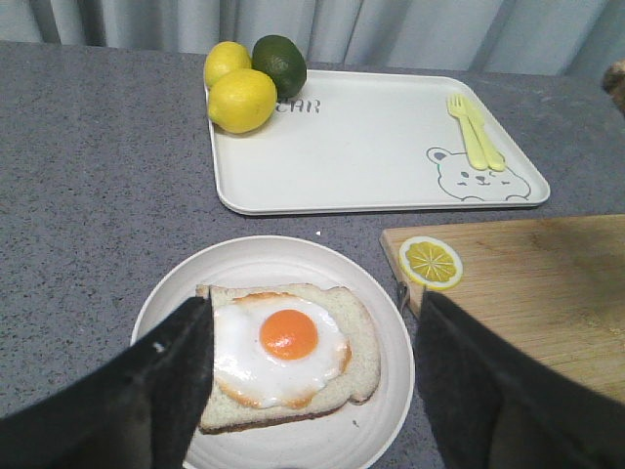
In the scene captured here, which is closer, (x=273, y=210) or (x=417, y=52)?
(x=273, y=210)

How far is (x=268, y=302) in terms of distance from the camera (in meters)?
0.362

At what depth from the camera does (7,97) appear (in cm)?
51.8

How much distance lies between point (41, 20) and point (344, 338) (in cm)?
55.6

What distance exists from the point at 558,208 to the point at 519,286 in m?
0.168

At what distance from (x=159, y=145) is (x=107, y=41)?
247 mm

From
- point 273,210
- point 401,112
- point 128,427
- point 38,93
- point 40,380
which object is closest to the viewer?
point 128,427

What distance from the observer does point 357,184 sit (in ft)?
1.680

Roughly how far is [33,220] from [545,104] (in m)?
0.690

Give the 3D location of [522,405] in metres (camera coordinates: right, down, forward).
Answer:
(0.031, 0.029, 0.072)

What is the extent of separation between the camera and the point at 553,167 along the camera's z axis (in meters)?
0.607

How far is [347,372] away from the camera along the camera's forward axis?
34.0cm

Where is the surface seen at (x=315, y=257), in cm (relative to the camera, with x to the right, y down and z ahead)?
(0.2, 3.8, 40.6)

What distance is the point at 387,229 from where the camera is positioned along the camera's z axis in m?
0.474

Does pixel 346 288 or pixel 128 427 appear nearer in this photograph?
pixel 128 427

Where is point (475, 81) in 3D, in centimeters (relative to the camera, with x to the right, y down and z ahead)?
(25.0, -20.2, 74.3)

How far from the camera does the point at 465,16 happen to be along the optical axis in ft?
2.429

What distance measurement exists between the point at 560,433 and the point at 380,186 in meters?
0.456

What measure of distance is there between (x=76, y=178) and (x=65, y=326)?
161 millimetres

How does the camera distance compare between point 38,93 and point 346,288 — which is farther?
point 38,93

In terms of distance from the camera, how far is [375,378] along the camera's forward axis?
342 mm

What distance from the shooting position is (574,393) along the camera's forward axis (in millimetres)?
73

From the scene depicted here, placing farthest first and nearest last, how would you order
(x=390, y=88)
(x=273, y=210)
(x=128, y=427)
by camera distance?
1. (x=390, y=88)
2. (x=273, y=210)
3. (x=128, y=427)
